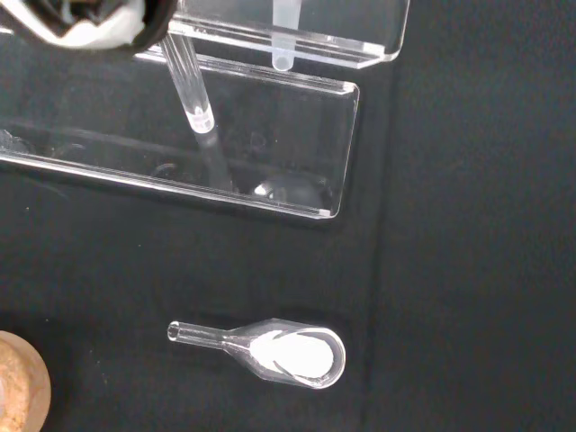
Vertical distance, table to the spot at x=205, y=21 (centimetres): 18
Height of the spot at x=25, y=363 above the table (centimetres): 2
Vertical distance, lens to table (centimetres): 34
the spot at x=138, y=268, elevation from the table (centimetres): 0
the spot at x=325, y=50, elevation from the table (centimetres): 18
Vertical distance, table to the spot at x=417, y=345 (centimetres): 0
